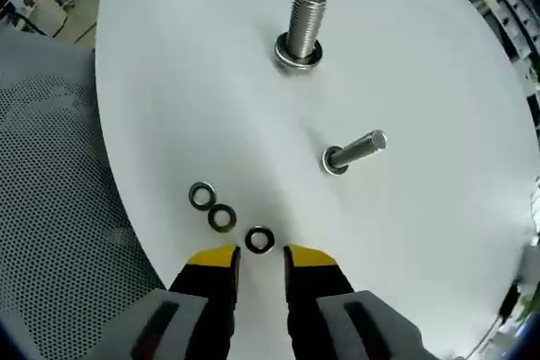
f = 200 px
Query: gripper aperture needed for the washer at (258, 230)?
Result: around 2.0 cm
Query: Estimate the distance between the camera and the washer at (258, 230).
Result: around 12.9 cm
